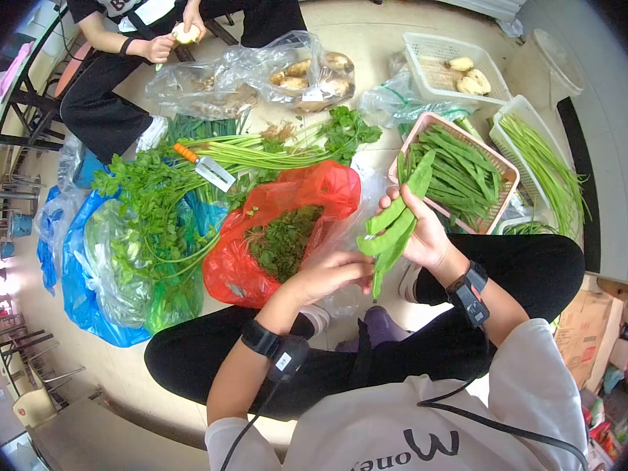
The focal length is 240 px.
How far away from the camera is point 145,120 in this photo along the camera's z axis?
65.7 cm

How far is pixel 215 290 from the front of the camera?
55.6cm

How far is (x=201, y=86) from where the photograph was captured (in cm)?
68.2

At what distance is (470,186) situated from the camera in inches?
19.96

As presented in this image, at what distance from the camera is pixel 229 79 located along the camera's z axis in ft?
2.055

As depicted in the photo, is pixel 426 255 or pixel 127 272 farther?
pixel 127 272

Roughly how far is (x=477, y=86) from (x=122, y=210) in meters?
1.134

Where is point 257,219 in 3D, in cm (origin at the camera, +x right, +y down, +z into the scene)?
(-14.9, -4.3, 62.6)

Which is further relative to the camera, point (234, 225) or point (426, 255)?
point (234, 225)

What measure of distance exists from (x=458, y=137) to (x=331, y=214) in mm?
428

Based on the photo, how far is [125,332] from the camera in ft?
1.911

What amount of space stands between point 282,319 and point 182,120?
810mm

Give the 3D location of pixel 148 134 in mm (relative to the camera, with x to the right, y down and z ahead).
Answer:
(-623, -395, 700)

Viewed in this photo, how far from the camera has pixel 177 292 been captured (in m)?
0.556

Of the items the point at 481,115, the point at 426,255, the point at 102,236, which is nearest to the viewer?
the point at 426,255

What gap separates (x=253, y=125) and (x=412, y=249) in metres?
0.673

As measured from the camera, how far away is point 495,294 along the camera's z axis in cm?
26.0

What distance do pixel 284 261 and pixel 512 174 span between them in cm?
69.5

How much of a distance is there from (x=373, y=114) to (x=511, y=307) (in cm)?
62.2

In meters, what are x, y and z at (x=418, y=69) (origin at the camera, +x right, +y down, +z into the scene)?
(0.286, -0.465, 0.506)

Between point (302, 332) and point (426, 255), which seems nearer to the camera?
point (426, 255)

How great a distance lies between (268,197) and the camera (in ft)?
1.870

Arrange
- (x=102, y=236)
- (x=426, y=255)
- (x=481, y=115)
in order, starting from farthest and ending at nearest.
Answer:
(x=481, y=115) > (x=102, y=236) > (x=426, y=255)
